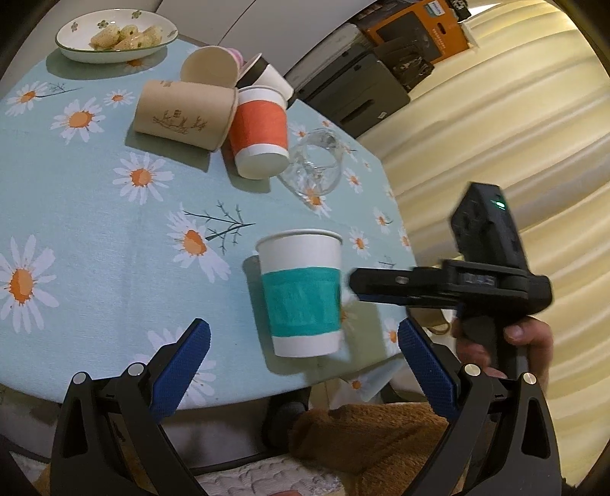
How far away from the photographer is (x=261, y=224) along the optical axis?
23.7 centimetres

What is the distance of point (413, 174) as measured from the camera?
1070mm

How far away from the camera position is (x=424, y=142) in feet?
3.342

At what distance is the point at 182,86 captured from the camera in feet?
0.472

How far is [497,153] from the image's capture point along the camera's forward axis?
2.350 feet

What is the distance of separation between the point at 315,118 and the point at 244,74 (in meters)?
0.240

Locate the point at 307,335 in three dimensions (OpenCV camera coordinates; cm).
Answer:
(0.0, 5.9, 16.5)

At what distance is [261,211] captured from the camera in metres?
0.243

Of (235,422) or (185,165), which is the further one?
(235,422)

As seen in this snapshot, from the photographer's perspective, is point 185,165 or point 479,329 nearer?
point 479,329

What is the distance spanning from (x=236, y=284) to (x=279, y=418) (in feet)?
1.729

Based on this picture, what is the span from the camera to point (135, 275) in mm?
133

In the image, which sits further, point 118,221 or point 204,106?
point 204,106

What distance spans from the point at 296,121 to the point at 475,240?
352 millimetres

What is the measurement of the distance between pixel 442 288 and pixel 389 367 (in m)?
0.461

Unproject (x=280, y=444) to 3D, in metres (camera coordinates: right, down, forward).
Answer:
(-0.070, 0.499, 0.472)

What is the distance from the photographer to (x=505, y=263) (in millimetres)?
131
